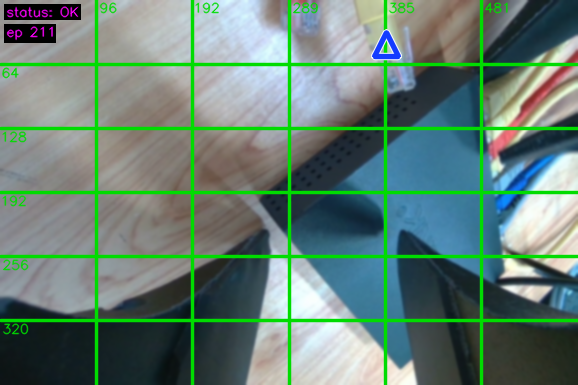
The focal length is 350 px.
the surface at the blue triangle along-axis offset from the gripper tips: 1.9 cm
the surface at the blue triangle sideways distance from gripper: right 1.6 cm
